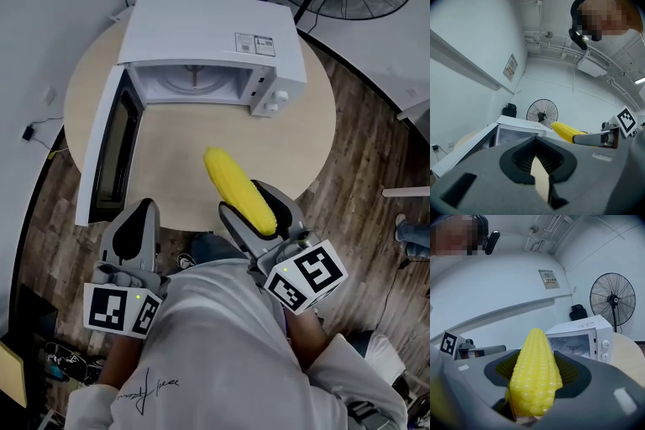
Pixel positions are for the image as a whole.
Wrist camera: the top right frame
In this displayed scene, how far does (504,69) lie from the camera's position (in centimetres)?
107.6

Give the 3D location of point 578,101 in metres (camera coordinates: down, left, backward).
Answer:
(-0.195, -1.323, -1.894)

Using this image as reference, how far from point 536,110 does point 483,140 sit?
4.081 feet

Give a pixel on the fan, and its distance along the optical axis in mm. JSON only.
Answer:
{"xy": [542, 113], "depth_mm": 1408}

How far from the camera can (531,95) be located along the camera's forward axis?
6.212ft

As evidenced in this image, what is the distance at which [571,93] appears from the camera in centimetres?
190.6

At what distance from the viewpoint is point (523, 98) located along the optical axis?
1.886 meters

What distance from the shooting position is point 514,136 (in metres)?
0.599

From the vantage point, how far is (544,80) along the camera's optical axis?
1.927 m

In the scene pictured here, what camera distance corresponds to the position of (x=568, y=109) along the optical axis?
1876 mm

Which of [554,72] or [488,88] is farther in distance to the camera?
[554,72]

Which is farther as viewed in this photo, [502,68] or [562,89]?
[562,89]

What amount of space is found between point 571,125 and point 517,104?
1.809 meters

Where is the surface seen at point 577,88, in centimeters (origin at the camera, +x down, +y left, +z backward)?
(-65.1, -134.2, -191.8)

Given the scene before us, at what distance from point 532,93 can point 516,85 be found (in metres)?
0.536

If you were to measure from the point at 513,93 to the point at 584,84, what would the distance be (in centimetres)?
244.1

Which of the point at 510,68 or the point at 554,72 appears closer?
the point at 510,68

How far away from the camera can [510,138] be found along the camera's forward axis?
550 mm
